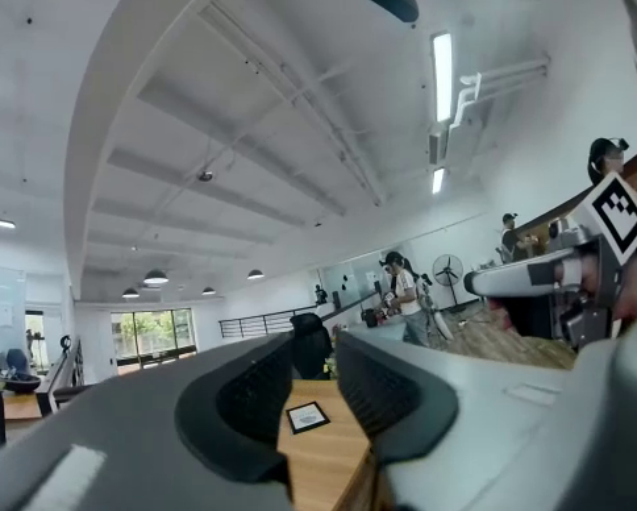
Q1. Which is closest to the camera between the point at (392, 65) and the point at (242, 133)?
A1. The point at (392, 65)

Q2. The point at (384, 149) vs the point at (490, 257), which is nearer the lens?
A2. The point at (384, 149)

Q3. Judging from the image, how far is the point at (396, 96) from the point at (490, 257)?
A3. 4.64 meters

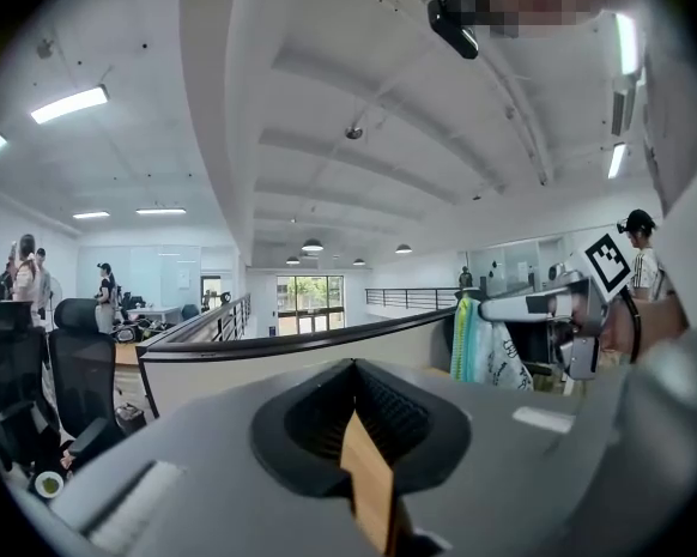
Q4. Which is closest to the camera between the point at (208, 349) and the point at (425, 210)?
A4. The point at (208, 349)

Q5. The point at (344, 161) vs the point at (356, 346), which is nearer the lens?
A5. The point at (356, 346)

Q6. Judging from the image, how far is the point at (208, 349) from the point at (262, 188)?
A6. 4.35 meters

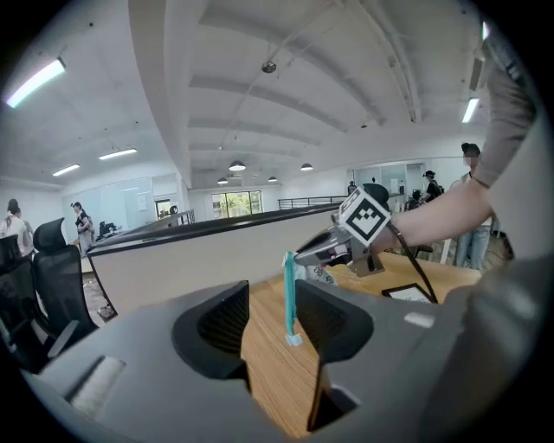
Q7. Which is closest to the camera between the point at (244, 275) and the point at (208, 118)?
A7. The point at (244, 275)

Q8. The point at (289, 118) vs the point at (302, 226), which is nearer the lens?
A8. The point at (302, 226)

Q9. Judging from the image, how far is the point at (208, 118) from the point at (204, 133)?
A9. 0.69 meters

